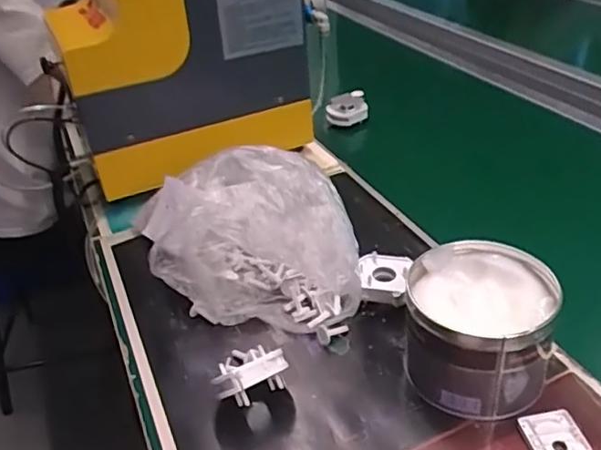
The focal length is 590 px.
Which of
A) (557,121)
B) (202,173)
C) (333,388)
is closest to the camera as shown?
(333,388)

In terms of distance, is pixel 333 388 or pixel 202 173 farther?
pixel 202 173

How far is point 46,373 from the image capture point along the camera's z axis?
1.445 metres

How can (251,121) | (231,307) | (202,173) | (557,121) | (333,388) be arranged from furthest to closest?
(557,121) > (251,121) > (202,173) > (231,307) > (333,388)

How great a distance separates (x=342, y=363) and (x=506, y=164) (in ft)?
2.380

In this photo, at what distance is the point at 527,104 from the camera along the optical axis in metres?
1.093

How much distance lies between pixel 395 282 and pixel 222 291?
0.617 ft

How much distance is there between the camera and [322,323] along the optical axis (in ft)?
2.000

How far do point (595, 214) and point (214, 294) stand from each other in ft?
2.704

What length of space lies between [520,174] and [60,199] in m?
0.868

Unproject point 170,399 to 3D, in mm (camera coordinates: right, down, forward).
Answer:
(-125, 168, 564)

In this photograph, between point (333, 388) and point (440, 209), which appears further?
point (440, 209)

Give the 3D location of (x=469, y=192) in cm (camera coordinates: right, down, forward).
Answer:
(34.4, -6.6, 119.7)

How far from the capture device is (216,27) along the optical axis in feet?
2.749

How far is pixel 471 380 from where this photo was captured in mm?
493

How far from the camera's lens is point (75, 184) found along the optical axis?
94.0cm

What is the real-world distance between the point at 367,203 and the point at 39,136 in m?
0.715

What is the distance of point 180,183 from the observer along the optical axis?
0.691m

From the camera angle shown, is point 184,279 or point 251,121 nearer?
point 184,279

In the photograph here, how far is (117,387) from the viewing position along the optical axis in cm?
141.9

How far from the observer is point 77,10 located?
2.850ft

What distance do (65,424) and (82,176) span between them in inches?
31.54

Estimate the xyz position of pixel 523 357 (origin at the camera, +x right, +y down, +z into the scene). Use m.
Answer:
(0.181, 0.108, 0.477)
